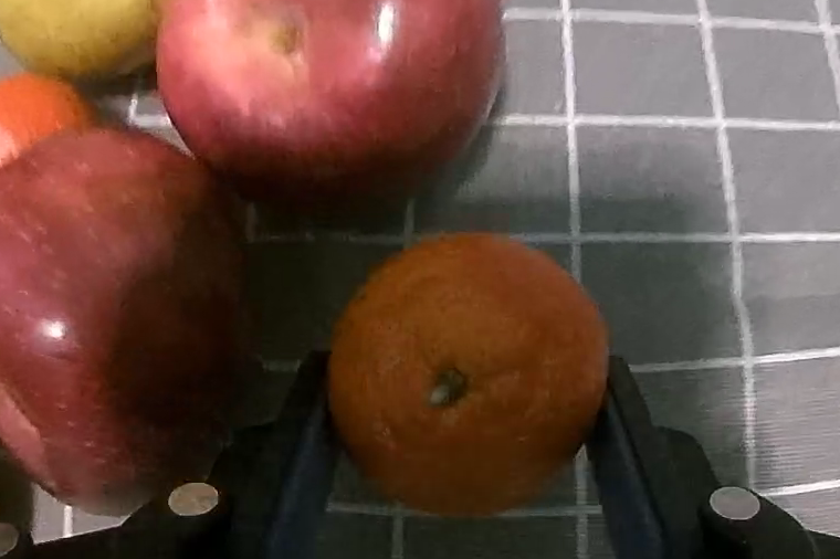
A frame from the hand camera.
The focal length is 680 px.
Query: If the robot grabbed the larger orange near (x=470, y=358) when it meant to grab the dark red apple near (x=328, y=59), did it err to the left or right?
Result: right
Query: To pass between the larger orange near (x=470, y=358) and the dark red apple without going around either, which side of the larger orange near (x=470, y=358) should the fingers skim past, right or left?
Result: left
